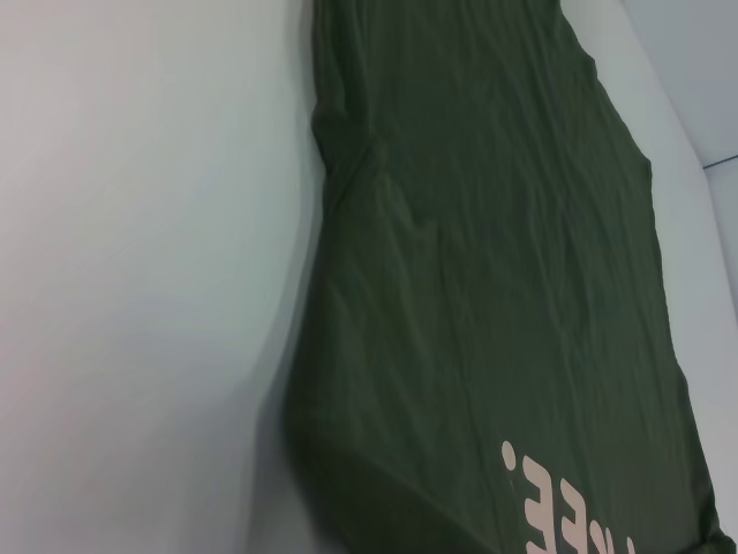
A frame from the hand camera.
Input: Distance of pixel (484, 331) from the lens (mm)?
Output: 339 mm from the camera.
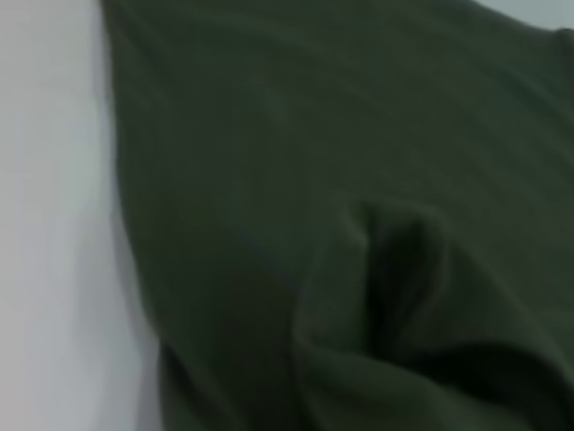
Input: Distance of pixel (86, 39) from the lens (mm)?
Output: 360 mm from the camera.
